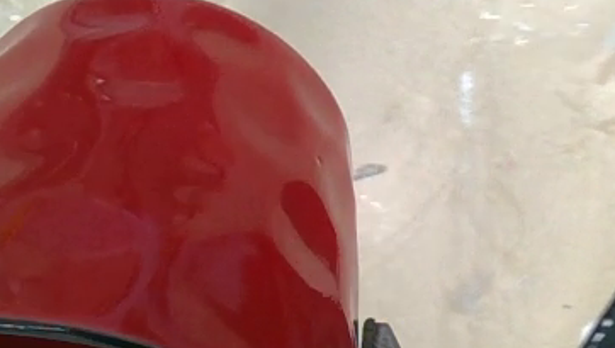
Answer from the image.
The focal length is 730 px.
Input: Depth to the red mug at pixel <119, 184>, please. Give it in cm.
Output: 10.0
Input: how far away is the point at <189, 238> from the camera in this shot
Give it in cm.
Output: 9.8
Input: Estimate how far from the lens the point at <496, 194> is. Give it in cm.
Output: 31.5
